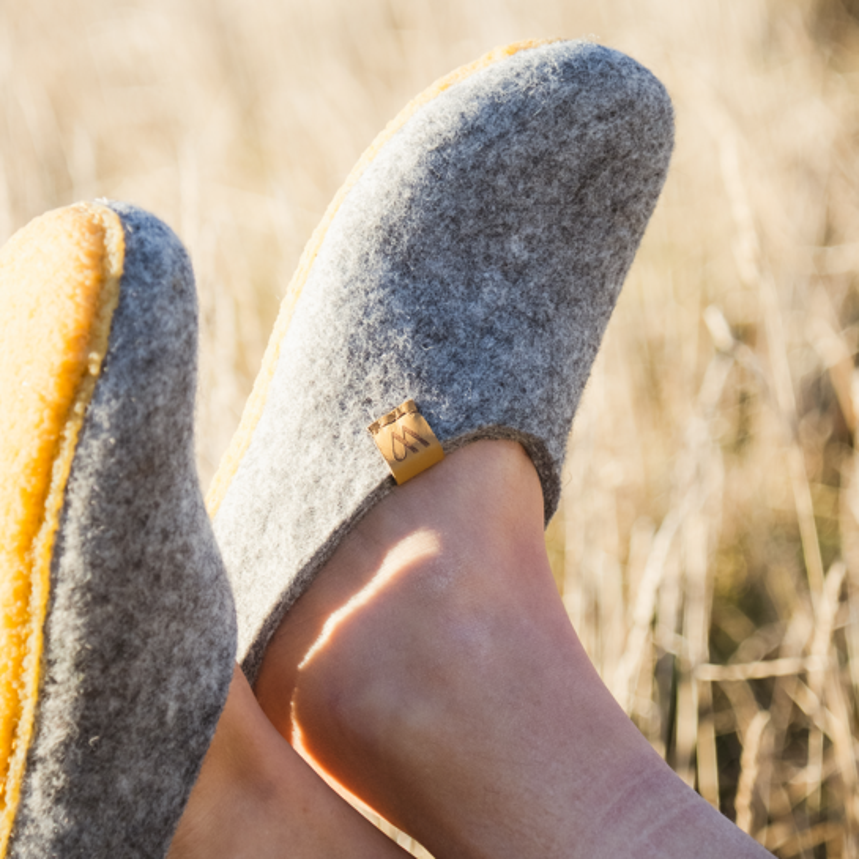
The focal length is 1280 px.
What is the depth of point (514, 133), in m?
0.416
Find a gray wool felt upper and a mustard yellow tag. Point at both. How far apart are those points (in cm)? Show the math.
Gray wool felt upper: at (451, 303), depth: about 41.3 cm
Mustard yellow tag: at (405, 442), depth: about 39.5 cm
Difference in the image plane: about 4.7 cm
Depth difference = 41.3 - 39.5 = 1.8 cm
Total distance = sqrt(difference in the image plane^2 + depth difference^2) = sqrt(4.7^2 + 1.8^2) = 5.0 cm
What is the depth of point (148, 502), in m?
0.305
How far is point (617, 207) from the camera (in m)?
0.441
